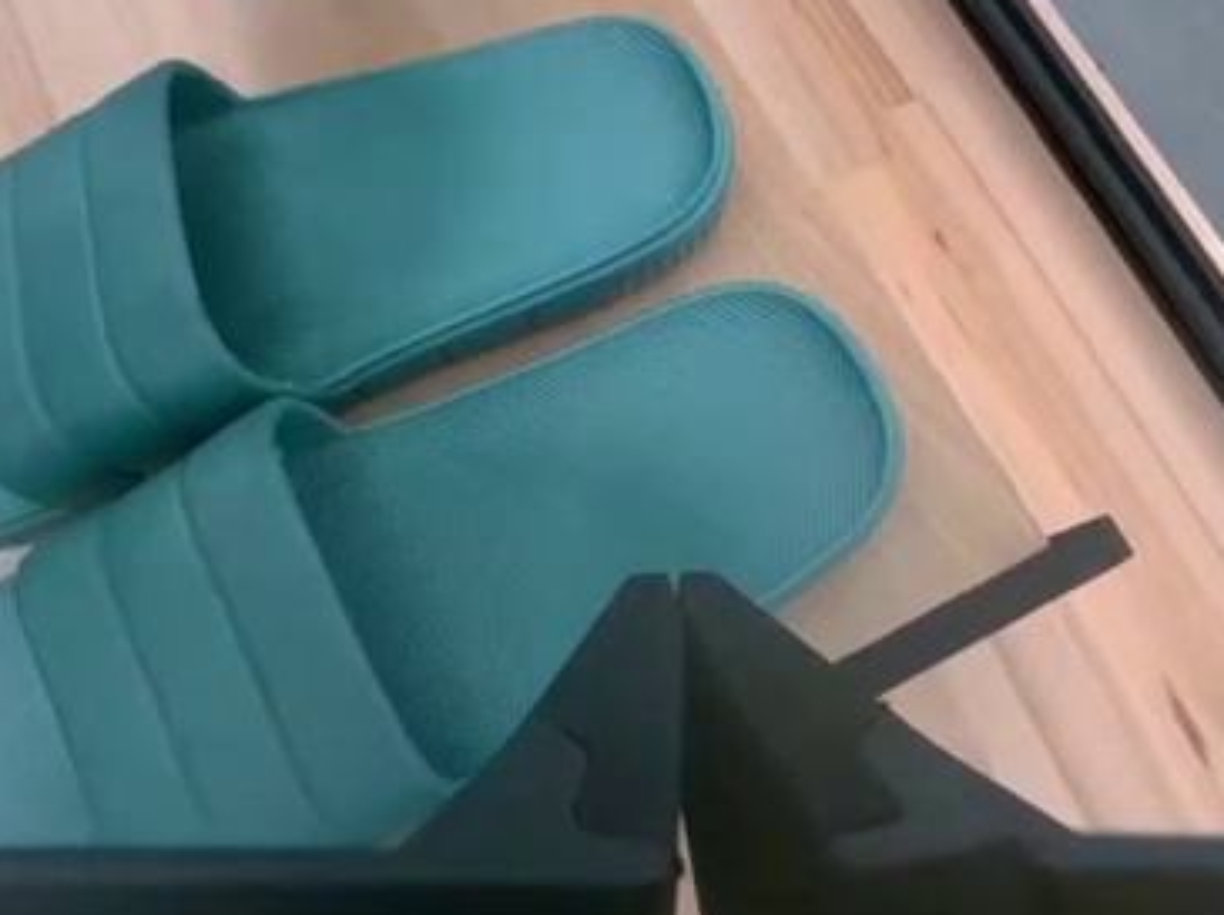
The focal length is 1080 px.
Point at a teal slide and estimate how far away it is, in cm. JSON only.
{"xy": [226, 253], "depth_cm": 29.3}
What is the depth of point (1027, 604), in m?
0.25
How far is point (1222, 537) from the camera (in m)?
0.42
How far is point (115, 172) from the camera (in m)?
0.26
